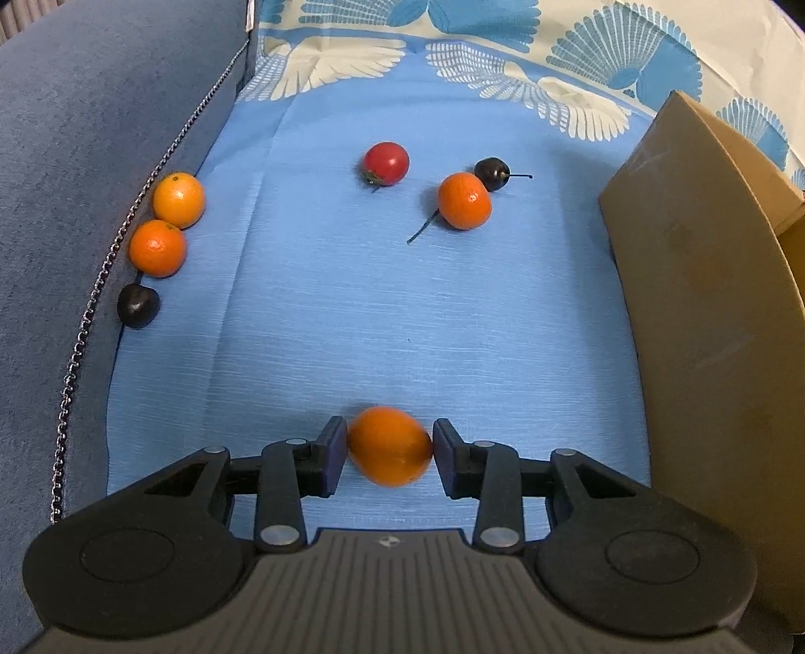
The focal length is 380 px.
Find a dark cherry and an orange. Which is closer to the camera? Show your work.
Dark cherry: at (138, 305), depth ≈ 19.0 cm
Orange: at (390, 447), depth ≈ 13.8 cm
Comparison: 13.8 < 19.0
Answer: orange
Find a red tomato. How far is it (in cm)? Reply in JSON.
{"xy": [385, 163], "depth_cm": 24.0}
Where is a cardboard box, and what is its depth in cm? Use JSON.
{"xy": [704, 312], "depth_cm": 16.8}
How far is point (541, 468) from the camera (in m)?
0.090
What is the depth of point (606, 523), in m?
0.059
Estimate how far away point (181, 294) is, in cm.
21.3
